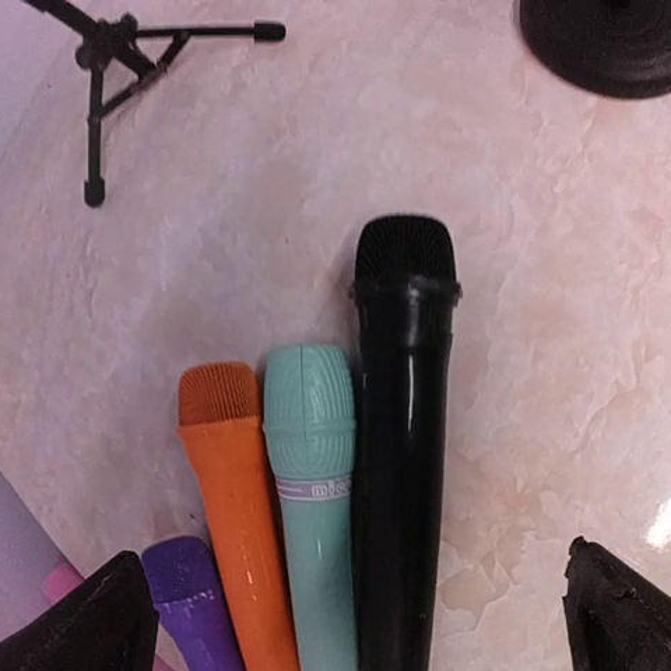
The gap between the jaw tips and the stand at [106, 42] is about 344 millimetres.
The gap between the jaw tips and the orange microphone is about 146 millimetres.
